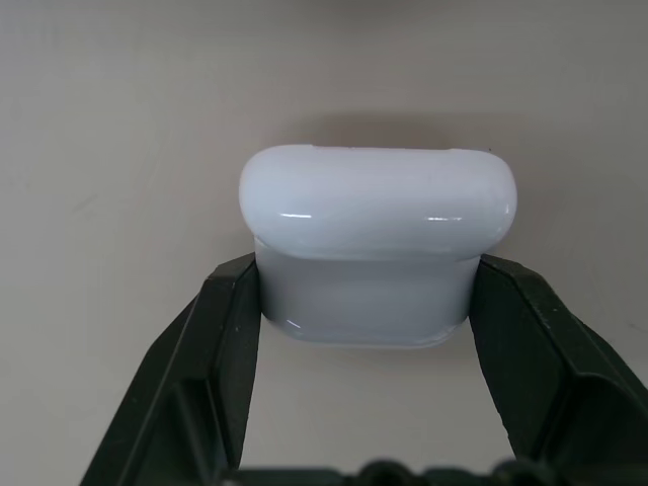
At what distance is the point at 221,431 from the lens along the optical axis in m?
0.065

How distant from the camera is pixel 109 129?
92mm

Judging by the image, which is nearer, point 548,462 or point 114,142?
point 548,462

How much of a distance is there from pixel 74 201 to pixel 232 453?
0.243 ft

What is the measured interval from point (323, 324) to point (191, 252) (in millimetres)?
37

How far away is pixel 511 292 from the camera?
7.5 centimetres

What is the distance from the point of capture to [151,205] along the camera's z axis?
97mm

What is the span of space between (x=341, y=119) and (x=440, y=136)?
0.021 metres

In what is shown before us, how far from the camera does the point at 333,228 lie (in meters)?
0.071

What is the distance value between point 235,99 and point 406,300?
0.188 ft

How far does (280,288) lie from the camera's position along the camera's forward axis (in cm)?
8.8

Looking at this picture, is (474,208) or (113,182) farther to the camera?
(113,182)

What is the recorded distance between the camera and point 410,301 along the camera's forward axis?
87 mm

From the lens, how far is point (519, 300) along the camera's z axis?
72 millimetres

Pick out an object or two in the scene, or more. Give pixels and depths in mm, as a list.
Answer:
- white case (377,244): 72 mm

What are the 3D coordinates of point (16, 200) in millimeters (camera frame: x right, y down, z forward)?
(-79, -12, 101)

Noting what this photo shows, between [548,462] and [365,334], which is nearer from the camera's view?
[548,462]

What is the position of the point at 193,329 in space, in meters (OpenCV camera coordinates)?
(-0.022, 0.014, 0.068)
